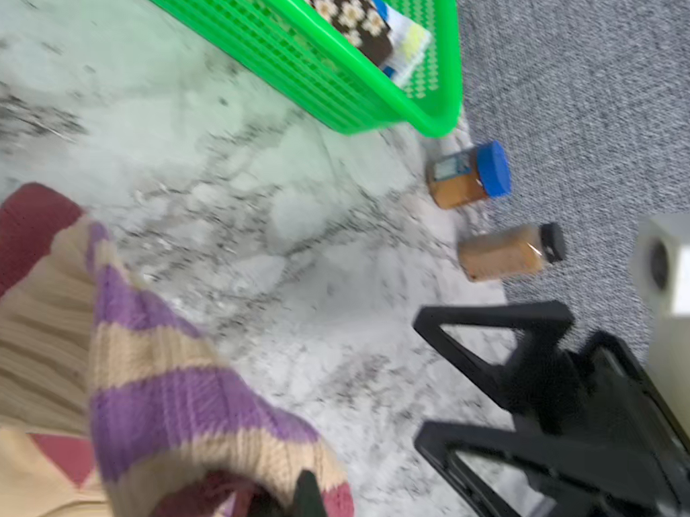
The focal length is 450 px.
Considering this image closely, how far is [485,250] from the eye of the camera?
55.5 cm

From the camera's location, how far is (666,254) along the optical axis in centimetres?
19.2

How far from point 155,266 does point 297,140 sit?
171mm

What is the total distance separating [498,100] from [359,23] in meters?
0.435

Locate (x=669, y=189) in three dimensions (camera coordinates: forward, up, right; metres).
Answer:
(0.624, 0.083, 0.392)

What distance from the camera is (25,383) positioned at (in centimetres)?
16.5

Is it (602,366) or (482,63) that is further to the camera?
(482,63)

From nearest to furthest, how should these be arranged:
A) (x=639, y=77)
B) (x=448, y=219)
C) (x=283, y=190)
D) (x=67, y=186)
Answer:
(x=67, y=186) < (x=283, y=190) < (x=448, y=219) < (x=639, y=77)

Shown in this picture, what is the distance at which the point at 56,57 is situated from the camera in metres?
0.230

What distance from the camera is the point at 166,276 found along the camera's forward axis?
0.856 feet

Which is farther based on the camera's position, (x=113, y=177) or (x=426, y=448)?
(x=113, y=177)

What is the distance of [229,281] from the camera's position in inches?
11.70

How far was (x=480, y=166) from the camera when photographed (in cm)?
51.8

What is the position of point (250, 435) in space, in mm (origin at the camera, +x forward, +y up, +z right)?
(83, -30, -18)

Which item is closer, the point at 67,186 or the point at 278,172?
the point at 67,186

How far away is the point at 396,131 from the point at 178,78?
274 millimetres

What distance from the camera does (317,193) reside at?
385mm

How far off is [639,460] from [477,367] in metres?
0.099

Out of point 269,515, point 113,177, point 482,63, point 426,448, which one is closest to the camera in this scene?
point 269,515

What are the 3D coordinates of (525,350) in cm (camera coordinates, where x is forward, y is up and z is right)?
(27.4, -4.7, 9.7)

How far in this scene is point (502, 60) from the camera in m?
0.735

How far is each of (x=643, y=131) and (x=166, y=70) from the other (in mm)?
605

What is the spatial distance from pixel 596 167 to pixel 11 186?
688 millimetres
